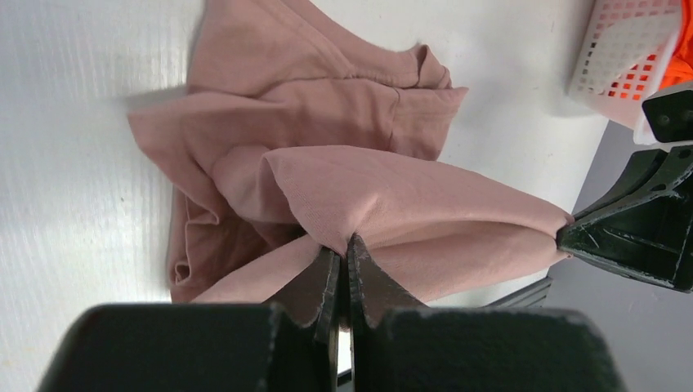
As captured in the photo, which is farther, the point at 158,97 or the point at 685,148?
the point at 685,148

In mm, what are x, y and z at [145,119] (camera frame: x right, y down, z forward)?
(-114, -45, 201)

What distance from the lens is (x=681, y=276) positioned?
0.767 feet

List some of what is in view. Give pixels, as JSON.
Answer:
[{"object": "pink cloth", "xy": [384, 196]}]

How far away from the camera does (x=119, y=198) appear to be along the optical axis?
0.215 meters

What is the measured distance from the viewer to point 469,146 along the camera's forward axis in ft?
1.293

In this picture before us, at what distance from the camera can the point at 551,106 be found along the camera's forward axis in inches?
18.77

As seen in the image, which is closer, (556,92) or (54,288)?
(54,288)

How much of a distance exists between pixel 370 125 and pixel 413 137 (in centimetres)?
5.4

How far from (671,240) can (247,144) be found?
0.991 feet

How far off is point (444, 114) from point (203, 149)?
0.717ft

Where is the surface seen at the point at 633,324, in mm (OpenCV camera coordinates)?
(553, 240, 665)

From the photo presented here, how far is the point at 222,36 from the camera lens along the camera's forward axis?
213mm

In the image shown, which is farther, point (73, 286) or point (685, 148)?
point (685, 148)

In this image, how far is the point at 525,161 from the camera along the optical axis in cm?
48.3

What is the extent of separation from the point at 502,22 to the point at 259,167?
0.301m

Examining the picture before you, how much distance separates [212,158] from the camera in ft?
0.749

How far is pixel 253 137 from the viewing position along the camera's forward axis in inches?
9.41
